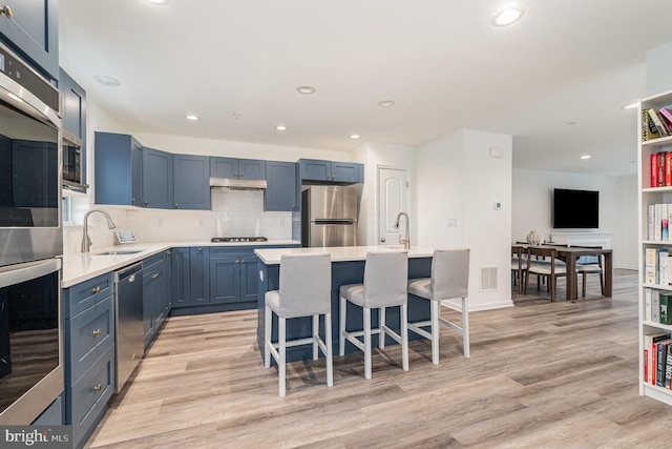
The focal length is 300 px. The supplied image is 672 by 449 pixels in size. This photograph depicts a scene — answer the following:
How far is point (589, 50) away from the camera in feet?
7.35

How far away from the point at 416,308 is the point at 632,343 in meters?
2.18

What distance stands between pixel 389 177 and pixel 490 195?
154 cm

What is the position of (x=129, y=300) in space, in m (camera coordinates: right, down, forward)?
(-1.51, 0.55, 2.20)

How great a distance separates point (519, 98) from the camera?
310 cm

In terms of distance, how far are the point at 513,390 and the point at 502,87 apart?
2.59m

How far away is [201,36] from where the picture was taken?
2.07 meters

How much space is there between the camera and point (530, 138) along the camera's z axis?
15.1ft

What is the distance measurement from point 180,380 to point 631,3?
3859mm

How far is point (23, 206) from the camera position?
1040 millimetres

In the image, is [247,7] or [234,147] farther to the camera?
[234,147]

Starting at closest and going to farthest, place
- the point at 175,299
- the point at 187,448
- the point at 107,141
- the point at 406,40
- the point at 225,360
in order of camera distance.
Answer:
the point at 187,448
the point at 406,40
the point at 225,360
the point at 107,141
the point at 175,299

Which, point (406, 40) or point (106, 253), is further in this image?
point (106, 253)

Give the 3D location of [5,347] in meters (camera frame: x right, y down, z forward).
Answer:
(-1.07, 0.40, 0.97)

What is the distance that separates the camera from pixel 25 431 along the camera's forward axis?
1.06 m

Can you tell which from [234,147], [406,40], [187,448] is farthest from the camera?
[234,147]

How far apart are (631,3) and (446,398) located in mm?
2679

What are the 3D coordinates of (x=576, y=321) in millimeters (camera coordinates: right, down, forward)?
(2985, 1197, 3725)

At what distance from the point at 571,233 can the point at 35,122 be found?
31.4 feet

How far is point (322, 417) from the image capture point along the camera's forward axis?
6.07ft

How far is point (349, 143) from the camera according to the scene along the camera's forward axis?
16.1 feet

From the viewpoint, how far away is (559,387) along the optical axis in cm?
221

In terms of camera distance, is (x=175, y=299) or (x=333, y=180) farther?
(x=333, y=180)
